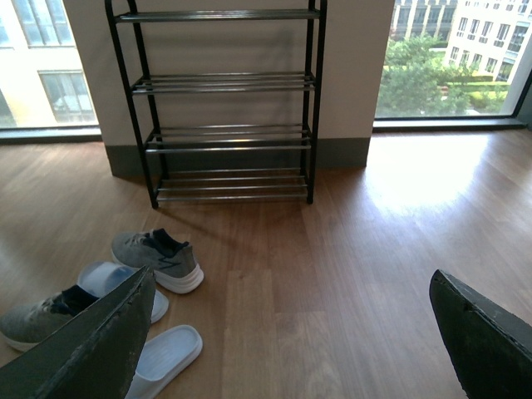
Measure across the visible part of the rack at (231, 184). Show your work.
Actual size ~ 53.7 cm
Edge pixels: (127, 104), (319, 104)
Size in the image = 319 - 127 = 192 px
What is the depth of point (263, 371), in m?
0.599
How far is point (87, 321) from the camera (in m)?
0.073
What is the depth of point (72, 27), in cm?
96.4
